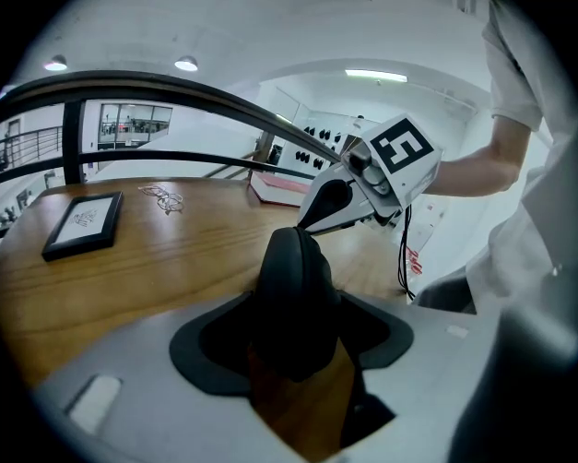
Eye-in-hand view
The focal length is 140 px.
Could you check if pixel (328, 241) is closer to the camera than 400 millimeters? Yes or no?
yes
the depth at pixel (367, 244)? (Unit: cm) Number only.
38.2
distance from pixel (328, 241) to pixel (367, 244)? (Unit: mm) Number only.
157
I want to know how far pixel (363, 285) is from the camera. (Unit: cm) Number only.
21.9
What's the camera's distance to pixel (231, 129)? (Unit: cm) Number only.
178.7
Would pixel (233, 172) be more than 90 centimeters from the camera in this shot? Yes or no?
yes
